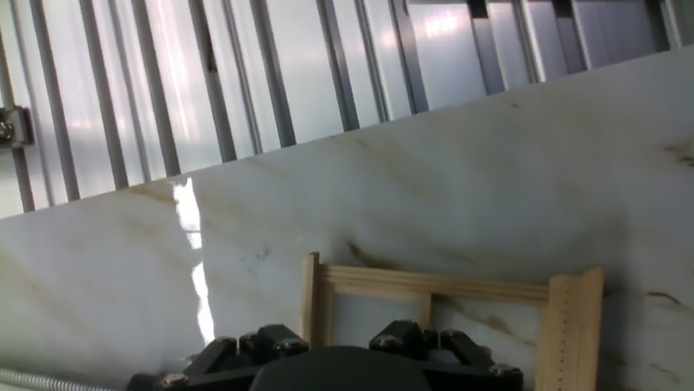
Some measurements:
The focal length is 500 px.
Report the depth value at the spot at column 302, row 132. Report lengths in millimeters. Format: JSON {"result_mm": 293}
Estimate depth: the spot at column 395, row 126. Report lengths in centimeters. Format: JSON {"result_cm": 27.5}
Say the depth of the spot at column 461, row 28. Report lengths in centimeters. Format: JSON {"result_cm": 26.5}
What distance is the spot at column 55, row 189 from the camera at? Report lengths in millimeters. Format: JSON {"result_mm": 343}
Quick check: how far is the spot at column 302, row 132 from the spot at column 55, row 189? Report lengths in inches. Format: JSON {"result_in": 7.2}
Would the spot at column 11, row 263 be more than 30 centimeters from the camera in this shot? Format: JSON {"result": true}
